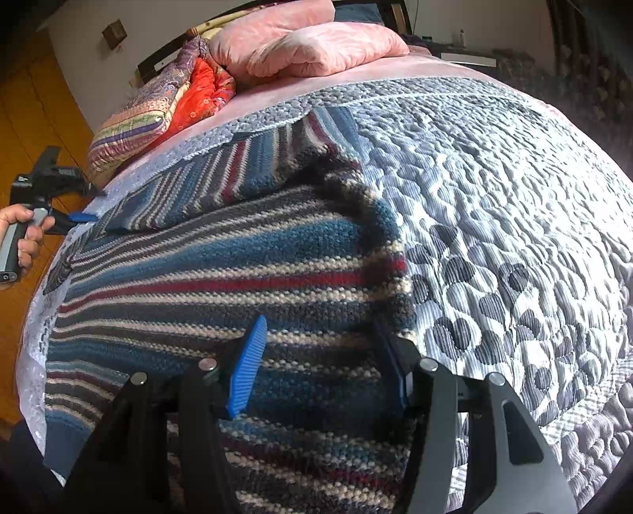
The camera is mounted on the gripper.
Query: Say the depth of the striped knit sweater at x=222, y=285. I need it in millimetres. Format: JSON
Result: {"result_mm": 174}
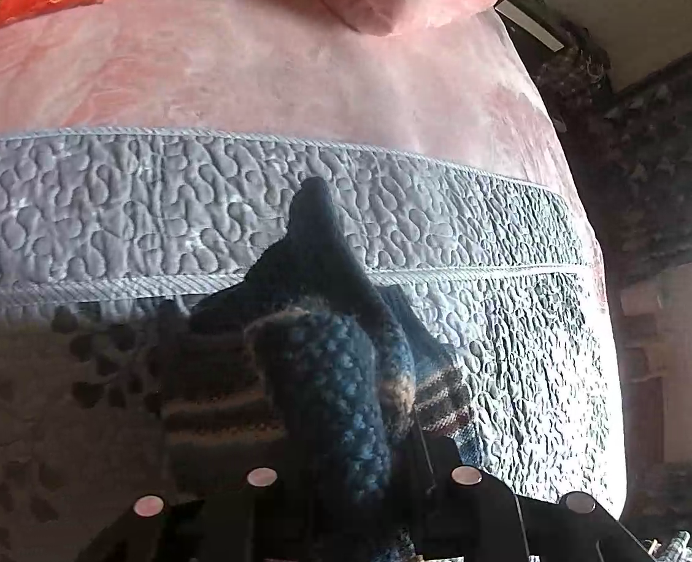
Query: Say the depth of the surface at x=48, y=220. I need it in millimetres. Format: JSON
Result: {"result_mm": 243}
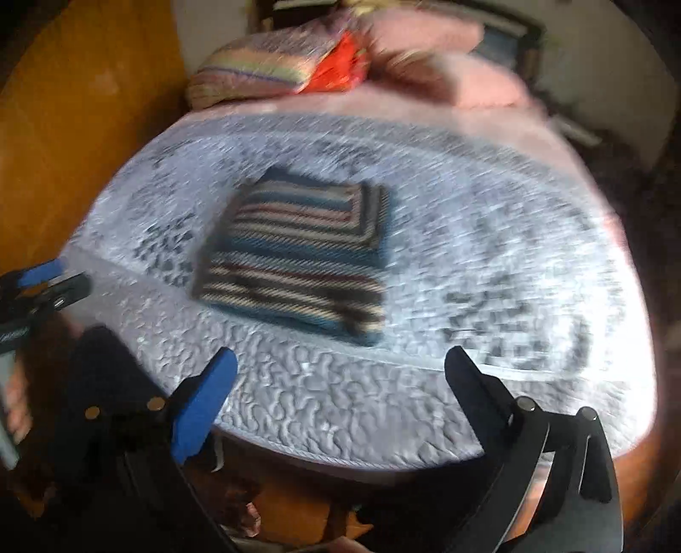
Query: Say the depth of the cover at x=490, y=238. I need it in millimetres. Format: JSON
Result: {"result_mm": 429}
